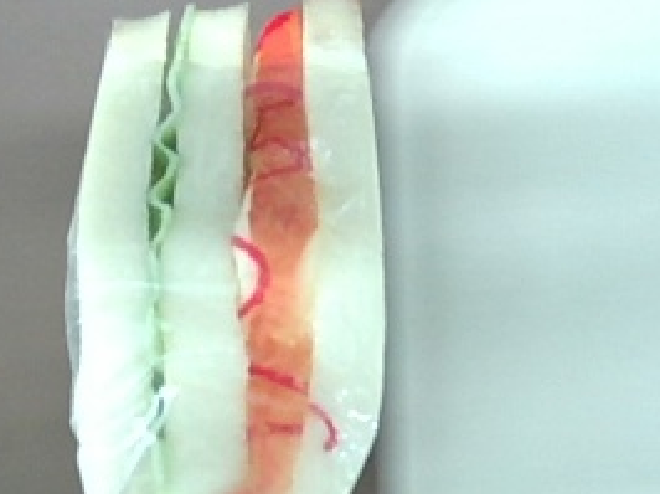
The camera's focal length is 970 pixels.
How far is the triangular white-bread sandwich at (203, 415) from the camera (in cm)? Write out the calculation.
Real size ≈ 4.1 cm
Endpoints: (75, 420), (375, 410)
Apparent size = √((375 − 75)² + (420 − 410)²) = 300 px
Distance from the camera = focal length × real size / apparent size = 970 × 4.1 / 300 = 13.3 cm
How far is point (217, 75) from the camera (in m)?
0.159
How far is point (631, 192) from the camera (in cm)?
31.6
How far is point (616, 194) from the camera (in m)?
0.316
